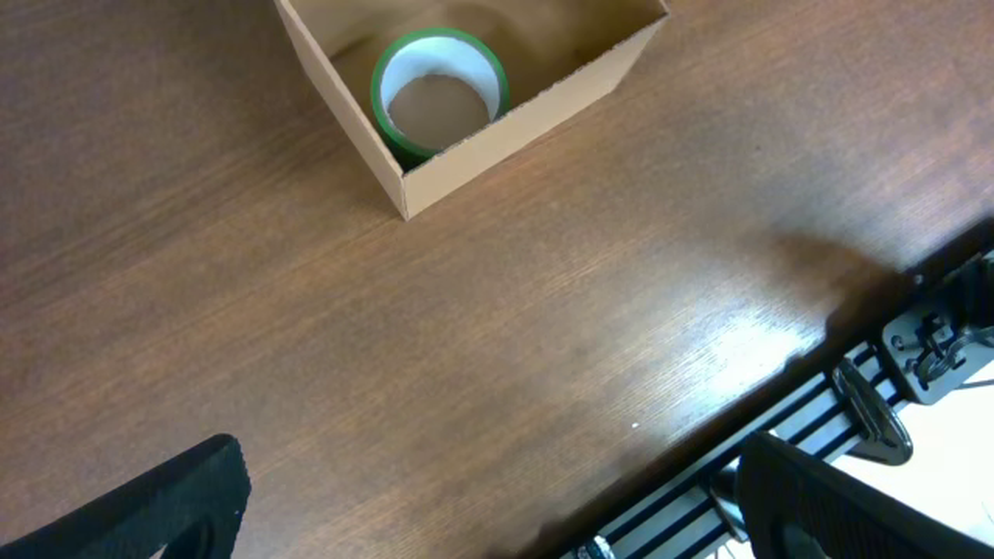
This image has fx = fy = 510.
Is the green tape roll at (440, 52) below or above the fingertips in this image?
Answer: above
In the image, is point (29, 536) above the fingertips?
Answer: no
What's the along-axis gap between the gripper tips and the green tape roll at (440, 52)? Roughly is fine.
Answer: approx. 12 in
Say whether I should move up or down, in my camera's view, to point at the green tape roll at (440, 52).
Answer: up
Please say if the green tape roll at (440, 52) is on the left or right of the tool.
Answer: left
